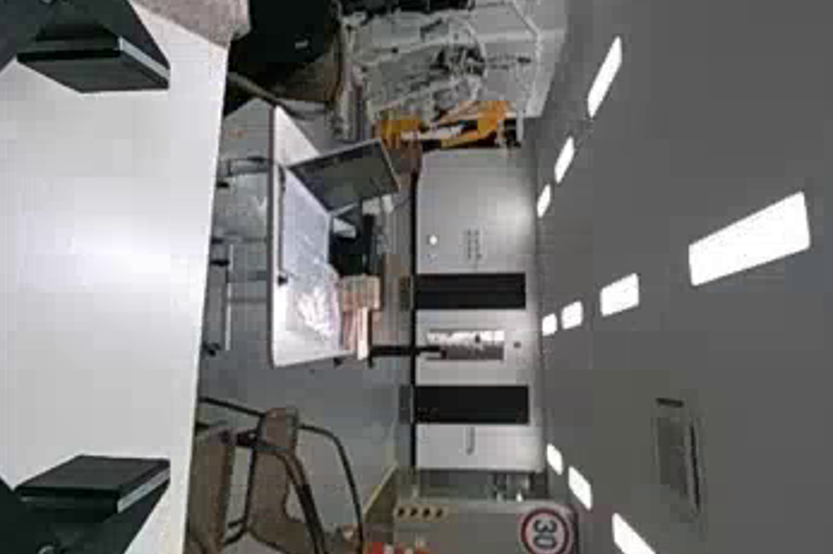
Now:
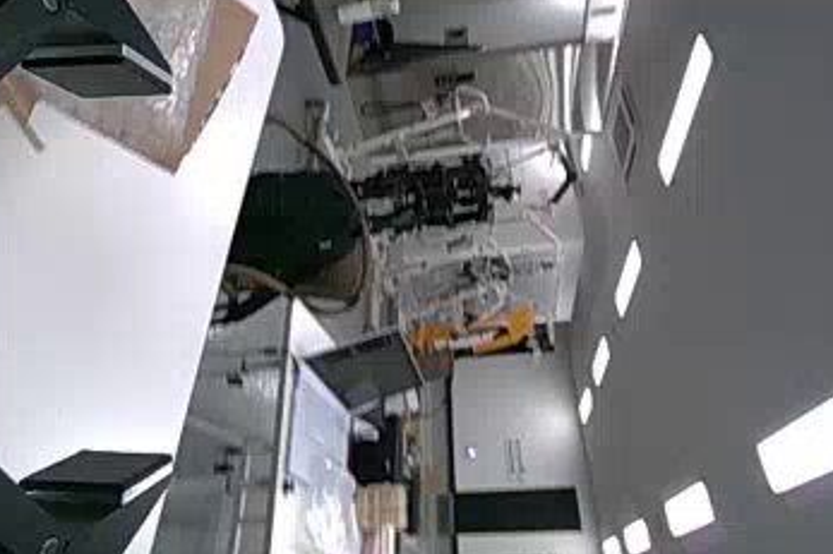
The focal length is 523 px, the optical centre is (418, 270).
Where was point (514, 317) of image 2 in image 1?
[485, 113]
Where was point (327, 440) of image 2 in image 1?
[313, 240]
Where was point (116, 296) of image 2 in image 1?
[143, 135]
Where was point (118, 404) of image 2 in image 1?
[161, 230]
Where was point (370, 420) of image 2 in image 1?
[349, 221]
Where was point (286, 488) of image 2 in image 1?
[281, 281]
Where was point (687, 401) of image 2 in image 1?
[637, 204]
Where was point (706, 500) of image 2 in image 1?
[636, 288]
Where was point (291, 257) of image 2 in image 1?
[263, 54]
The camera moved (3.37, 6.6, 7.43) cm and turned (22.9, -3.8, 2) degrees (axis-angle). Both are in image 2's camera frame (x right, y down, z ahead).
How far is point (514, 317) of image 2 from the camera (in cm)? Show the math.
Same point in image 1: (485, 113)
Lens distortion: small
With the camera's turn undone = (485, 113) rotated by (-22.9, 3.8, -2) degrees = (516, 323)
Parallax in y = 323 − 317 = 6 px, too small to triangulate
Estimated depth ≈ 646.3 cm
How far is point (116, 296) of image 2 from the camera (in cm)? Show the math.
Same point in image 1: (143, 135)
Lens distortion: small
With the camera's turn undone = (143, 135) rotated by (-22.9, 3.8, -2) degrees = (190, 357)
Parallax in x = 190 − 116 = 74 px
Pixels from centre = 190 − 418 = -228 px
Depth = (focal length × move right − pixels from centre × move ahead) / parallax = (523 × 3.37 − (-228) × 7.43) / 74 = (1762.51 − (-1694.04)) / 74 = 3456.55 / 74 = 46.7 cm
